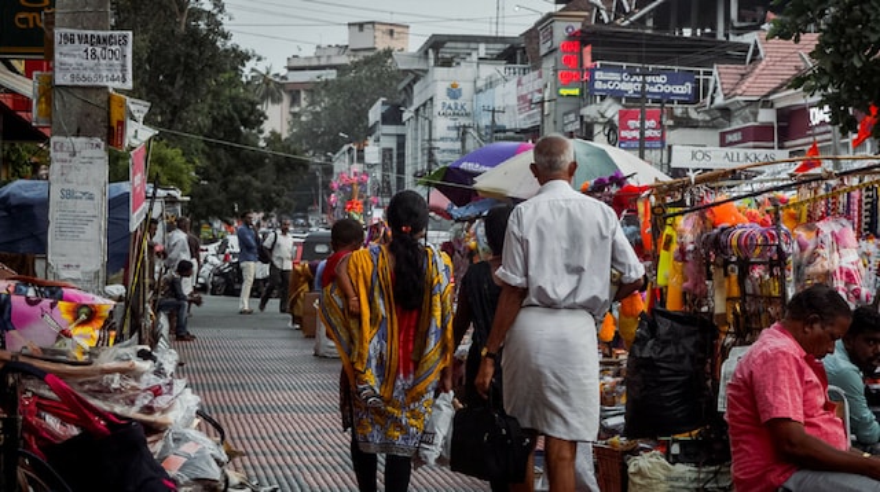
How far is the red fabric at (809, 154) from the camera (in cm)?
1288.3
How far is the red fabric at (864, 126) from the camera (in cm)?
1046.5
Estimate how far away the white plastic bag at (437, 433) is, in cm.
698.0
